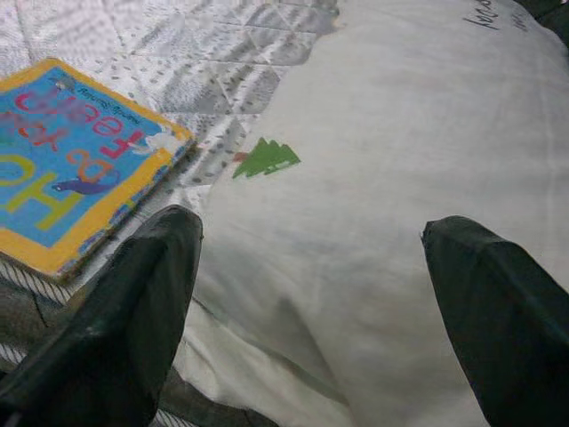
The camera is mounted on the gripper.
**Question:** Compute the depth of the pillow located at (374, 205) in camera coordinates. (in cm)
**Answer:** 20.0

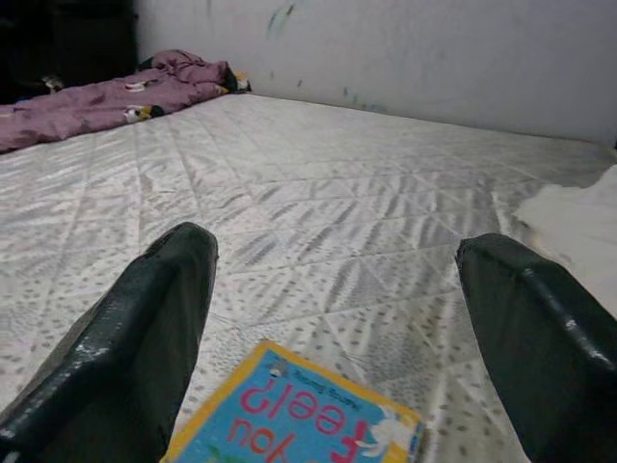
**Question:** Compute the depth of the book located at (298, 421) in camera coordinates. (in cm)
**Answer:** 32.4

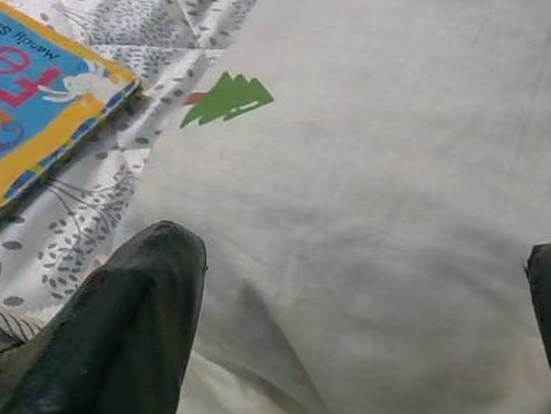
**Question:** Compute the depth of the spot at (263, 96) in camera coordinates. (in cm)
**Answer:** 24.4

